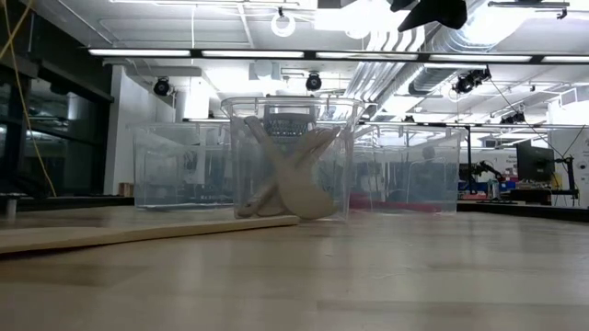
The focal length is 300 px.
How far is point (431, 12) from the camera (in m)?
0.448
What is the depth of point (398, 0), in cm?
42.0
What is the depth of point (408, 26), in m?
0.456
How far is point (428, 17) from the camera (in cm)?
44.7
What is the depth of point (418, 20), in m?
0.451
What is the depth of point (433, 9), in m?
0.448
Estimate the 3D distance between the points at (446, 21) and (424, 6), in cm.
6.6
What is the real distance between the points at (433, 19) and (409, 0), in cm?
6.5
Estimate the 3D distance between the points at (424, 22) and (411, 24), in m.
0.020
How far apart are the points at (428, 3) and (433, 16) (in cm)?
2.6
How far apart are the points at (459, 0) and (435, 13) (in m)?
0.056
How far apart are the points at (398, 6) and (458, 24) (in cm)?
12.9
